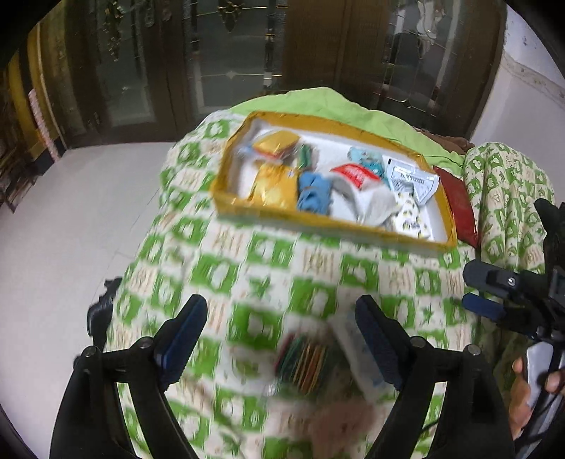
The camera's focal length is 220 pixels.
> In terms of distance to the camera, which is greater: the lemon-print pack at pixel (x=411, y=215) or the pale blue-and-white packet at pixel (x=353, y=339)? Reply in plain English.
Of the lemon-print pack at pixel (x=411, y=215) and the pale blue-and-white packet at pixel (x=353, y=339), the more distant from the viewpoint is the lemon-print pack.
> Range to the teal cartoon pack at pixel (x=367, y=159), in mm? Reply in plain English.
The estimated depth of the teal cartoon pack at pixel (x=367, y=159) from the camera is 290 mm.
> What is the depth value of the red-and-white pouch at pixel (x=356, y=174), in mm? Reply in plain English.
The range from the camera to the red-and-white pouch at pixel (x=356, y=174) is 235 mm.
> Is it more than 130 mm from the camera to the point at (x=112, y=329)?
yes
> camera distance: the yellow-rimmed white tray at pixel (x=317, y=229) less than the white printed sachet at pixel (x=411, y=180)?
yes
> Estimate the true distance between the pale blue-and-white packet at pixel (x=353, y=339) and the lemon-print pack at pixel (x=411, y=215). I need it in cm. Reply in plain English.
A straight line from the pale blue-and-white packet at pixel (x=353, y=339) to the lemon-print pack at pixel (x=411, y=215) would be 17 cm long.
